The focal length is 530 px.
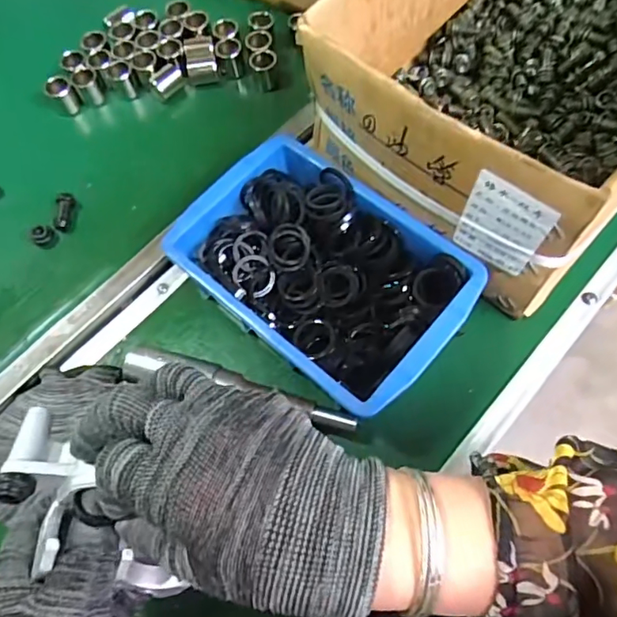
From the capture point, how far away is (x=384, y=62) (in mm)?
436

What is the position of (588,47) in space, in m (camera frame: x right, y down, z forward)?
(0.238, -0.222, 0.454)

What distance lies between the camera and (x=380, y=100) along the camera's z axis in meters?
0.326

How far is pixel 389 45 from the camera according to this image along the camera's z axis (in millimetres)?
426

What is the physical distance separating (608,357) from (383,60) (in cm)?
100.1

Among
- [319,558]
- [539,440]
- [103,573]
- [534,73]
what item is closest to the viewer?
[319,558]

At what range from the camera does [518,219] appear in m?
0.316

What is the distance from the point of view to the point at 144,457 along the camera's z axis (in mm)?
208

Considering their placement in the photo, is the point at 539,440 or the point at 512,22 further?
the point at 539,440

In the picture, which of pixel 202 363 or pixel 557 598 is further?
pixel 202 363

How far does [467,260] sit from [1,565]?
321 millimetres

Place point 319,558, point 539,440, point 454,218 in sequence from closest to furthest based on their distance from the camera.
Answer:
point 319,558, point 454,218, point 539,440

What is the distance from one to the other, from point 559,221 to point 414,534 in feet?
0.624

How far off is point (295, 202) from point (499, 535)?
0.269 metres

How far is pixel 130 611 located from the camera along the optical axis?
0.281 metres

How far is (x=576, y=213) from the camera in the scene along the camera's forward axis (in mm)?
285

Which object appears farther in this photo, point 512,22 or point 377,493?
point 512,22

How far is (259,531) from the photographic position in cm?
19.6

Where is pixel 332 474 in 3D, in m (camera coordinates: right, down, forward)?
(0.010, 0.068, 0.219)

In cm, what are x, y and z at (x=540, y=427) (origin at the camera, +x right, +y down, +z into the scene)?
(47.9, 24.5, 110.0)

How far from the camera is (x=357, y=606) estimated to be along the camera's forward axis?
0.655 ft

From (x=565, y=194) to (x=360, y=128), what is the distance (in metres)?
0.140

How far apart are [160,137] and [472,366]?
1.177ft
